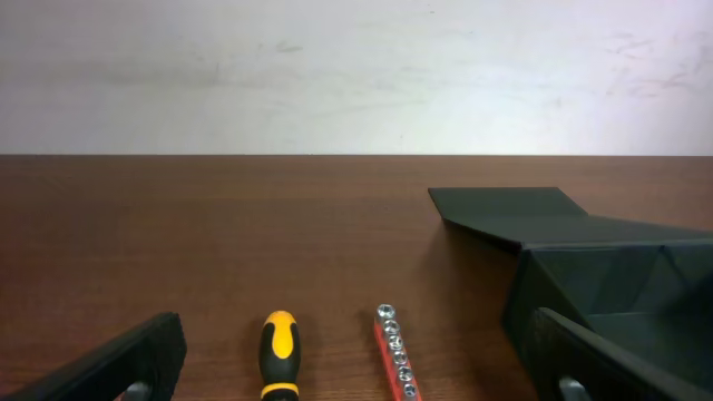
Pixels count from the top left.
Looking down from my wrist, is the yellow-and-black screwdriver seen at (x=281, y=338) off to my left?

yes

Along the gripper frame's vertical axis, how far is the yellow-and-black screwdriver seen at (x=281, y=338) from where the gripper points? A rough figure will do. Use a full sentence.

In the end effector frame, the vertical misalignment between the approach axis and the yellow-and-black screwdriver seen at (x=281, y=338) is 13 cm down.

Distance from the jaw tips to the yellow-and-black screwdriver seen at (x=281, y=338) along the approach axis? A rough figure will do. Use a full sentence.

Along the gripper's pointing direction, the yellow-and-black screwdriver seen at (x=281, y=338) lies ahead of the fingertips by 12 cm.

